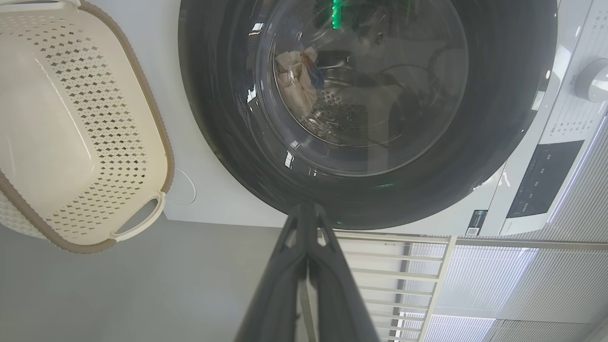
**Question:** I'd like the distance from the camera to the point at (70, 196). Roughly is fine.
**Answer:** around 41 cm

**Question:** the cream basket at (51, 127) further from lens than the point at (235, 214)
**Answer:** no

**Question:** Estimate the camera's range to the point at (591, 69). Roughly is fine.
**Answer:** around 29 cm

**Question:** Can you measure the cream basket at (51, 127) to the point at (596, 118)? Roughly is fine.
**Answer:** around 78 cm

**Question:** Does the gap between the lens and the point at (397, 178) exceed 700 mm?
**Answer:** no

